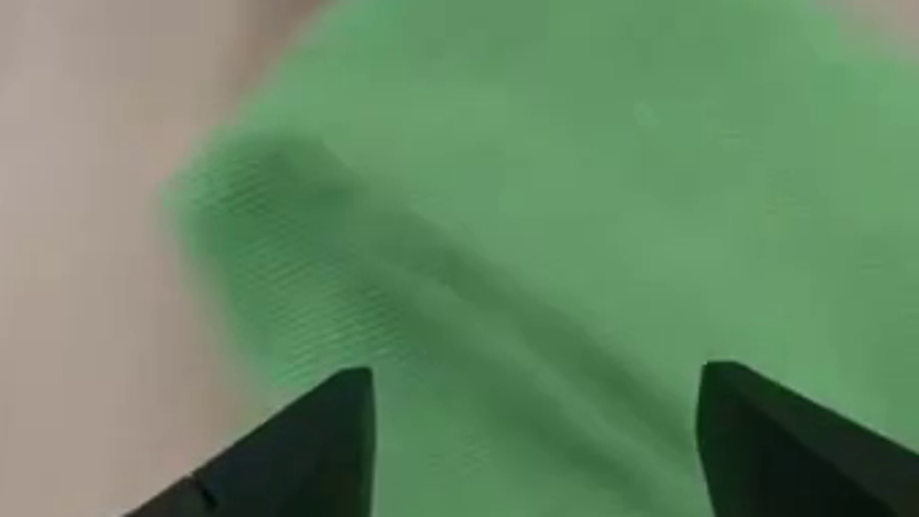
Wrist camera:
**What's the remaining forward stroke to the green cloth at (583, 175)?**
9.1 cm

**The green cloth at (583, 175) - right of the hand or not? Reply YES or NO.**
YES

